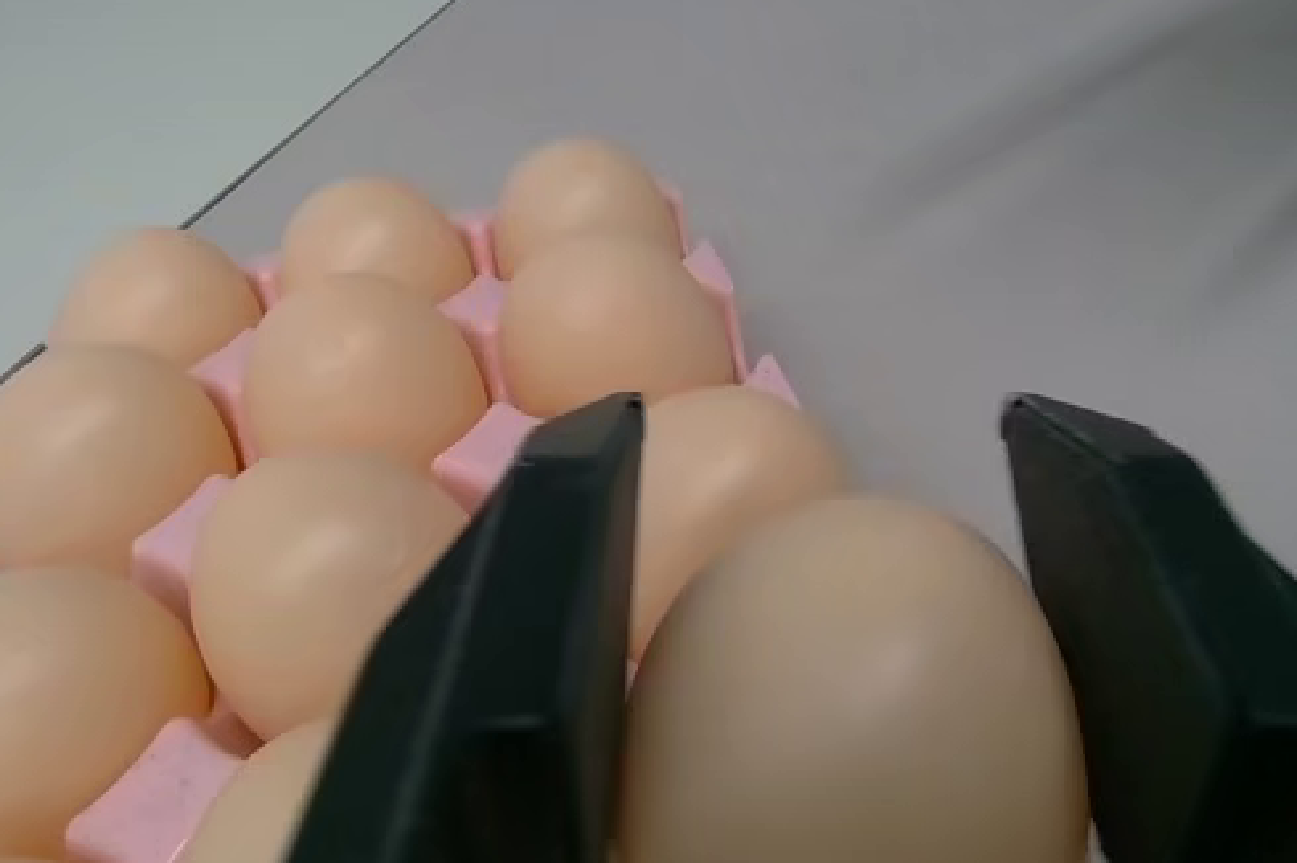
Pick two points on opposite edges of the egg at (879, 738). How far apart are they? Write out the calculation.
Real size ≈ 3.3 cm
Opposite edges: (630, 717), (1081, 756)
Size in pixels = √((1081 − 630)² + (756 − 717)²) = 453 px
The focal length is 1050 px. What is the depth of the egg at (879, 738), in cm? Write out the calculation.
Distance from the camera = focal length × real size ÷ size in pixels = 1050 × 3.3 ÷ 453 = 7.6 cm
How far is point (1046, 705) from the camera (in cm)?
7.6
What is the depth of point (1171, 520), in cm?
7.3
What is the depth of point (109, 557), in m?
0.15
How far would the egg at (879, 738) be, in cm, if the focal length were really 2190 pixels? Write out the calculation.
Distance from the camera = focal length × real size ÷ size in pixels = 2190 × 3.3 ÷ 453 = 16.0 cm
